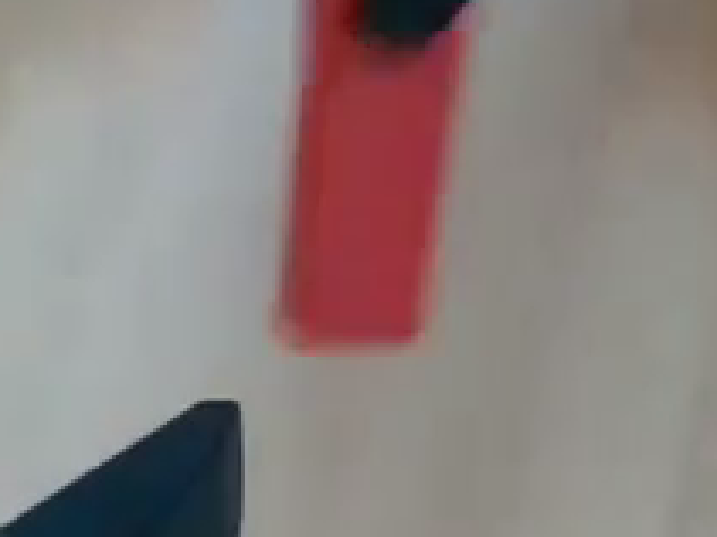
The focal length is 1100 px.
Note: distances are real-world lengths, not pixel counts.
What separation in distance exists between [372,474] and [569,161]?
12.8 centimetres

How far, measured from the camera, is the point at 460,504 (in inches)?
13.27

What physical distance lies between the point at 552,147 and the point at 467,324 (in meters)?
0.071

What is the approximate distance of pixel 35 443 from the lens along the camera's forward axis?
1.084 ft

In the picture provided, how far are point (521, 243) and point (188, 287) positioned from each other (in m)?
0.111

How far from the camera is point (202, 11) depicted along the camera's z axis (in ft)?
1.261

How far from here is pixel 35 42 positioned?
1.236 ft

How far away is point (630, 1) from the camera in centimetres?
39.6

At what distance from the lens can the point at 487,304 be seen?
0.359 meters

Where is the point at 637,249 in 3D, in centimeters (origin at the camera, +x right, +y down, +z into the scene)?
(9.5, -0.6, 37.2)

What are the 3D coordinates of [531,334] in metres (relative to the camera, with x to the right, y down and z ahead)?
(0.057, 0.022, 0.358)

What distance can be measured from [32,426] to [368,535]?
106 mm

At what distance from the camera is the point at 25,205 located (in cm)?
35.6

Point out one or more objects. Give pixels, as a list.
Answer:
- red block [372,212]

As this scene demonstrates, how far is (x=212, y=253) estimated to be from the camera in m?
0.357
